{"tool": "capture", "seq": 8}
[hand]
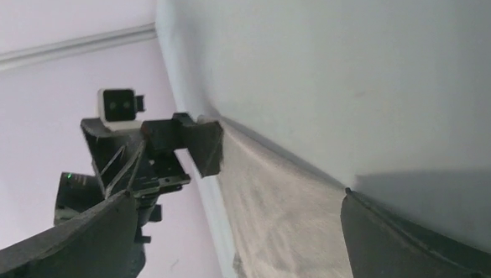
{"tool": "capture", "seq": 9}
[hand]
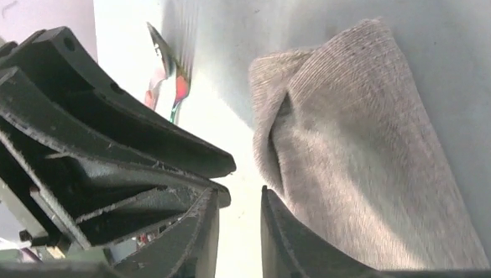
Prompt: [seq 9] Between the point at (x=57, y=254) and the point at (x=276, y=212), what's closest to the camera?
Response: The point at (x=276, y=212) is closer to the camera.

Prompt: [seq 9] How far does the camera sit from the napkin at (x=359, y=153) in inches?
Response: About 5.6in from the camera.

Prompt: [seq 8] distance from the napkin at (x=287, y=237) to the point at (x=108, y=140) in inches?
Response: The distance is about 8.7in.

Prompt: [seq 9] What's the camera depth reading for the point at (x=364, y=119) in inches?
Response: Roughly 5.4in from the viewpoint.

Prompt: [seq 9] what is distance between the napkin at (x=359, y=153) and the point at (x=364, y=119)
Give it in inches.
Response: My estimate is 0.6in.

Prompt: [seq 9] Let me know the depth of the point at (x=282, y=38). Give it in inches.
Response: About 7.7in from the camera.

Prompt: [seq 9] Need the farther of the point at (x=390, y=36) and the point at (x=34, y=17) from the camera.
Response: I'd go with the point at (x=34, y=17).

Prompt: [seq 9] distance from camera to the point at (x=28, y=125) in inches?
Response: About 5.8in from the camera.

